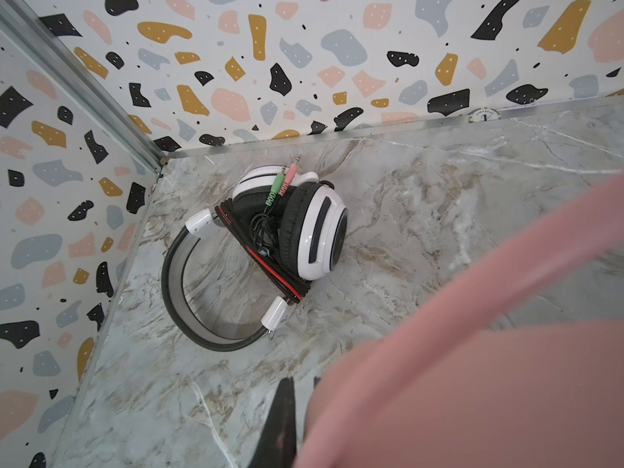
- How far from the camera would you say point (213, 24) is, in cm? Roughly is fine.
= 34
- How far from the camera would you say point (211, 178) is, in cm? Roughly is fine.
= 45
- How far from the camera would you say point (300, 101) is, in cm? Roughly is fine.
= 42
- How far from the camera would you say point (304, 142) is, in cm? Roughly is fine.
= 44
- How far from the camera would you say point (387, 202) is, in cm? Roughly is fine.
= 35
